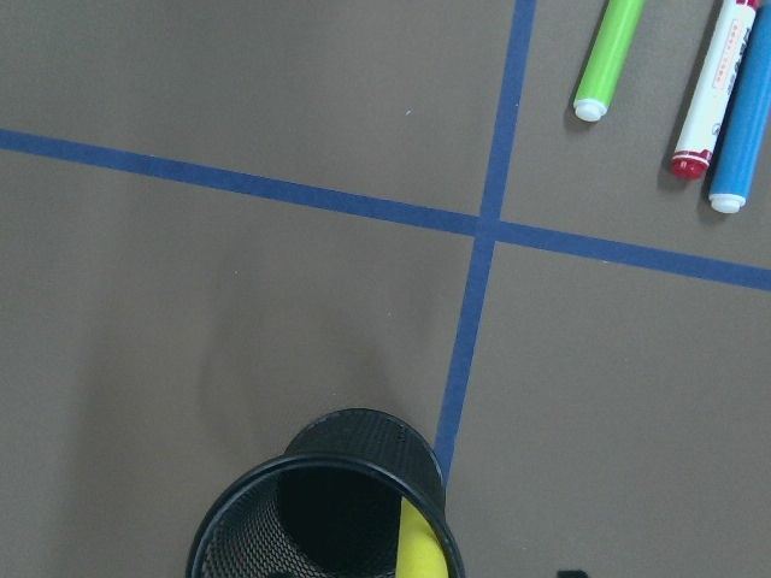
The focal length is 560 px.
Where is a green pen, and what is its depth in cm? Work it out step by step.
Position in the image: (595, 99)
Endpoints: (592, 52), (623, 63)
Size in the image = sqrt((623 - 592)**2 + (63 - 52)**2) = 33 px
Physical size ~ 1.6 cm
Distance from the camera = focal length * physical size / size in the image = 560 * 1.6 / 33 = 27.2 cm
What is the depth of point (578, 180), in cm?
26.9
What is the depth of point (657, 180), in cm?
26.6
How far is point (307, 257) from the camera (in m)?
0.276
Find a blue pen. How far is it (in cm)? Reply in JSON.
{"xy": [731, 183], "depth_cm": 25.4}
